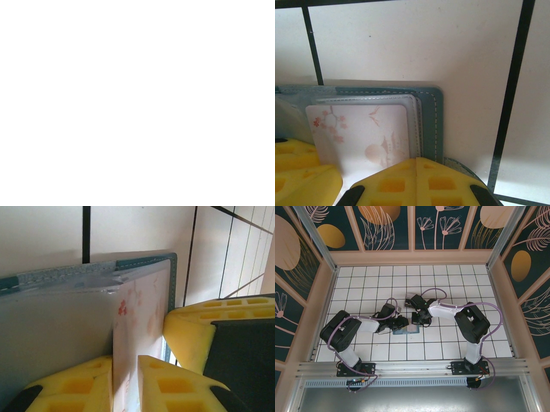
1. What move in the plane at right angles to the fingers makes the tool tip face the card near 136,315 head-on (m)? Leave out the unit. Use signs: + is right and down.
(+0.005, -0.017)
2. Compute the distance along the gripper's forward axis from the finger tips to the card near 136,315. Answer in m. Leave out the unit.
0.016
